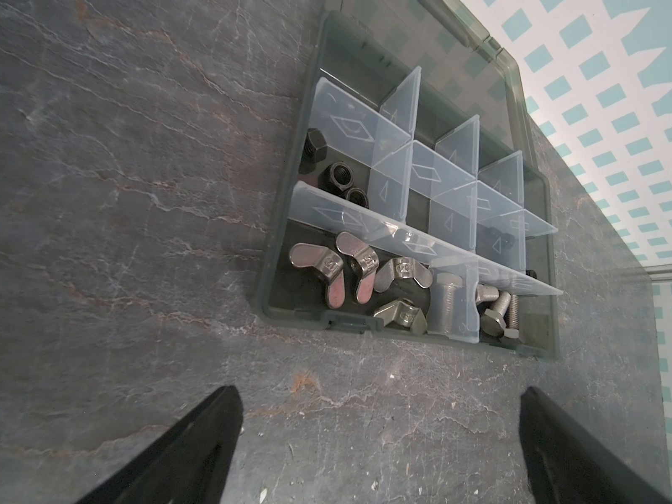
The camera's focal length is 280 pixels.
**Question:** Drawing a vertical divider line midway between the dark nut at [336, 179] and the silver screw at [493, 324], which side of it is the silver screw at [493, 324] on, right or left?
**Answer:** right

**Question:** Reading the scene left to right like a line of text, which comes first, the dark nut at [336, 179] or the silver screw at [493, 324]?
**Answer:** the dark nut

